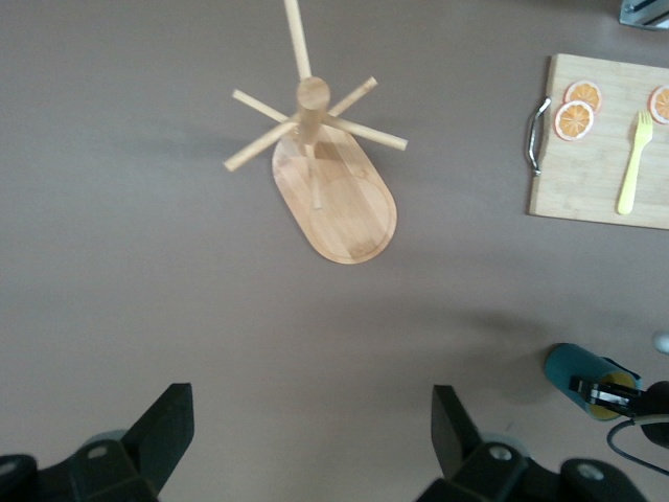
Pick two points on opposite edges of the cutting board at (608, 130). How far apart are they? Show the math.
True size: about 23.7 cm
Edge pixels: (598, 221), (616, 62)
Size in the image = sqrt((616 - 598)^2 + (221 - 62)^2) = 160 px
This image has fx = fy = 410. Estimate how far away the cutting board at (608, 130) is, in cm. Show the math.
Distance = focal length * true size / size in the image = 410 * 23.7 / 160 = 60.7 cm
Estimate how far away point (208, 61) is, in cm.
55.9
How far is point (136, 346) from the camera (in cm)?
59.4
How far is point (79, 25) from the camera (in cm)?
53.8
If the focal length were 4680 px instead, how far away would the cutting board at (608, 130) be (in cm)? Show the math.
Distance = focal length * true size / size in the image = 4680 * 23.7 / 160 = 693.2 cm
